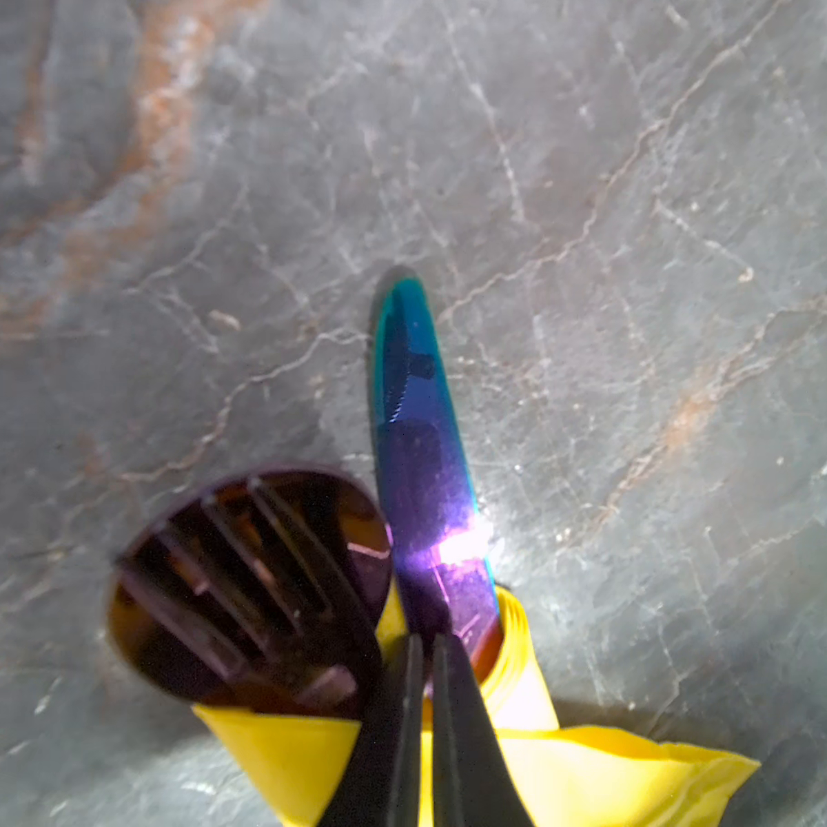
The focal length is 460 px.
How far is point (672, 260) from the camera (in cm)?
9.5
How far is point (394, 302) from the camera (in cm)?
7.9
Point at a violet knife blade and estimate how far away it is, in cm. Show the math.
Location: (424, 486)
Edge pixels: (377, 478), (465, 459)
Apparent size = sqrt((465 - 377)^2 + (478 - 459)^2) = 90 px
True size: about 1.7 cm
Distance = focal length * true size / apparent size = 460 * 1.7 / 90 = 8.7 cm
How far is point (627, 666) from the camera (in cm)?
12.0
